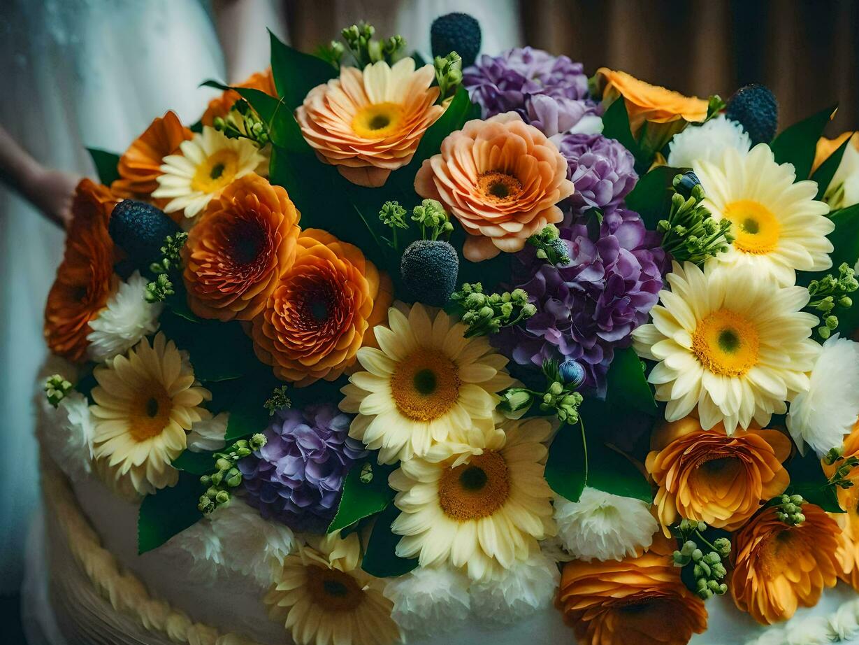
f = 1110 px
quick q: the purple hydrangea seen at column 589, row 294 under 0.9 metres from the cam?
yes
Find the distance between the point at column 380, row 105 and the point at column 80, row 411.
approx. 0.235 metres
Between the green leaf seen at column 168, row 512 and the floral arrangement on cake seen at column 509, row 345, how far is it?
approx. 0.201 metres
How far from the camera would you say the lavender flower cluster seen at column 302, row 466 is?
approx. 0.545 metres
What's the length of the vector from the purple hydrangea seen at column 589, row 294 to the lavender flower cluster seen at column 302, row 466?
approx. 0.164 metres
